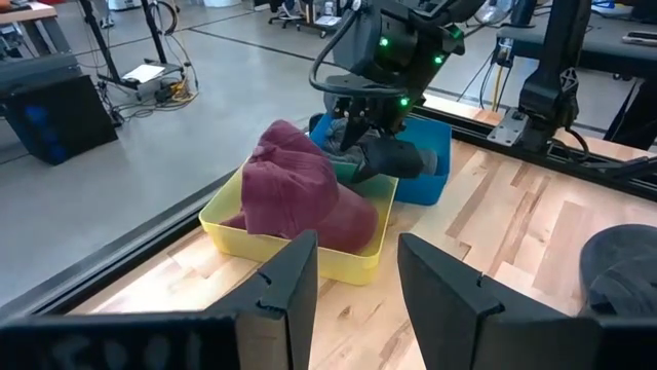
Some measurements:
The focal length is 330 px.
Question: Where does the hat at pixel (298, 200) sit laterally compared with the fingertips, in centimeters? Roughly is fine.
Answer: Left by 5 cm

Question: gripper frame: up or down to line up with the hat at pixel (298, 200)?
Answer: Down

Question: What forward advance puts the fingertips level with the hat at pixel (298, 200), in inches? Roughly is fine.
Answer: 11 in

